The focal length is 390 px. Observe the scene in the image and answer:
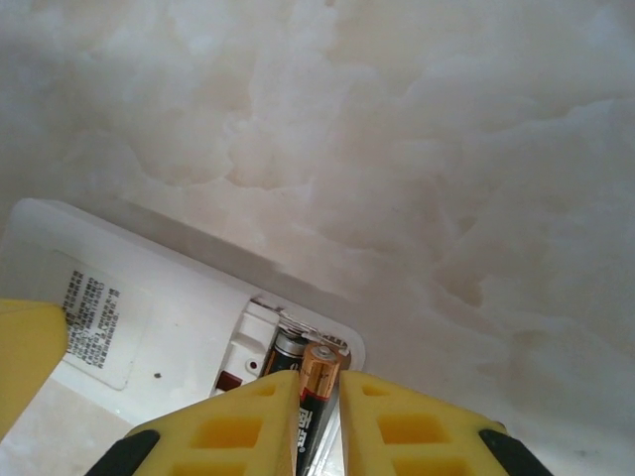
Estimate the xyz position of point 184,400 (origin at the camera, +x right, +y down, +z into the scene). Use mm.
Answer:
(-39, 46, 113)

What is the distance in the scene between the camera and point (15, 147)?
0.506 feet

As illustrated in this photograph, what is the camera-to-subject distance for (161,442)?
61 mm

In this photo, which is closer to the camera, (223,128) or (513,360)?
(513,360)

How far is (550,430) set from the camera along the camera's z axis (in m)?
0.103

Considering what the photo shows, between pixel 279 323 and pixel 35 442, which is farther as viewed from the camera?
pixel 35 442

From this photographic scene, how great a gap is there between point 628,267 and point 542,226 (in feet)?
0.075

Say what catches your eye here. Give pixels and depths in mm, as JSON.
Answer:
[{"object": "black battery", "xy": [322, 366], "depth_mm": 107}]

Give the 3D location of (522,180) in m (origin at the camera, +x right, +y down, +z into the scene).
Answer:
(0.056, -0.017, 0.107)

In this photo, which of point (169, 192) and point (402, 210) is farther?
point (169, 192)

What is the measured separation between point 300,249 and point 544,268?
0.228ft

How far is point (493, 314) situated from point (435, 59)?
76 mm

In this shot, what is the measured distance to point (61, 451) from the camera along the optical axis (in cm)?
14.4

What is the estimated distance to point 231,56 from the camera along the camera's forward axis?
13.1 cm

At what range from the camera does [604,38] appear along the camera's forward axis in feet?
0.337

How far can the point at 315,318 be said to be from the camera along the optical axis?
0.118m

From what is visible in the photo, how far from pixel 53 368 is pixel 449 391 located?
4.37 inches

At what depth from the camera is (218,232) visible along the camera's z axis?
13.0cm
